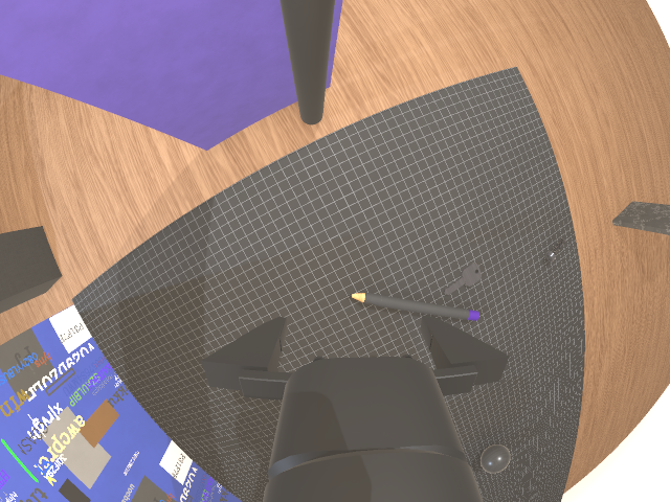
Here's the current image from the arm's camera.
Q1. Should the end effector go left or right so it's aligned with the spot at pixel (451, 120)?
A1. Right.

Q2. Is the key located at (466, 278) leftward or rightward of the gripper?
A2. Right.

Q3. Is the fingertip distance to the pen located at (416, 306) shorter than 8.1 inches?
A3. Yes.

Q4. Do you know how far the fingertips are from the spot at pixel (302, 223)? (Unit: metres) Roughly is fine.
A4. Approx. 0.10 metres.

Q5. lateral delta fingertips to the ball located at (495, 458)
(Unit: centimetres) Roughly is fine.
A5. 20 centimetres to the right.

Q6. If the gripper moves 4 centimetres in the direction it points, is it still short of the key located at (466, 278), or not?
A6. Yes.

